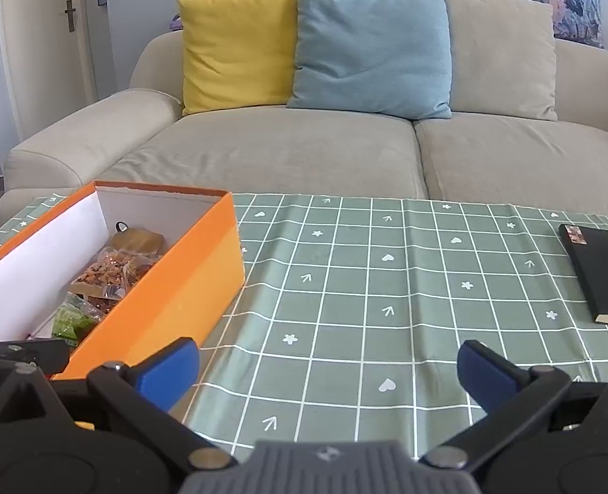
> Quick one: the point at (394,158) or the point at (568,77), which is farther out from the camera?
The point at (568,77), it's more distant.
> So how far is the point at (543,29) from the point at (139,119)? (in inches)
It's about 49.1in.
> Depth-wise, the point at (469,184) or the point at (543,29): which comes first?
Should be the point at (469,184).
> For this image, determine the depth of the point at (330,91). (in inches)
Estimated at 40.0in.
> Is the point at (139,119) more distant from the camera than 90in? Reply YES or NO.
NO
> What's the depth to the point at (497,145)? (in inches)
It's 30.9in away.
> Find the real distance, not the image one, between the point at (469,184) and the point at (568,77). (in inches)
It comes to 30.8in.
